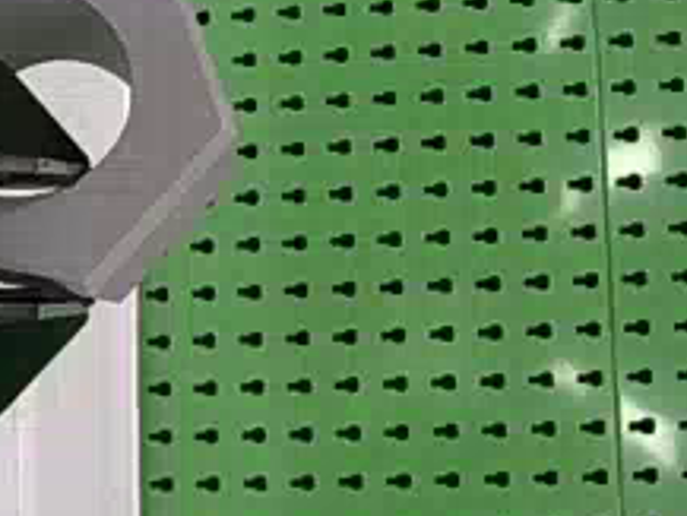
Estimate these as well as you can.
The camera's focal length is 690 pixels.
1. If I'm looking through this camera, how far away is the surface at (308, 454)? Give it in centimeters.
Depth: 73.4 centimeters.
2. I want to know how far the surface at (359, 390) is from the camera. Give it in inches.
Looks like 28.8 inches.
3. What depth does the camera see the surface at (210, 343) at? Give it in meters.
The depth is 0.762 meters.
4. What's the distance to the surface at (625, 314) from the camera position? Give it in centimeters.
It's 71.0 centimeters away.
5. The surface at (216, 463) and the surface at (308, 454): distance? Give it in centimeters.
Straight line: 10.0 centimeters.
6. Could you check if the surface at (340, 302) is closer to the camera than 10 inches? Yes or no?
No.
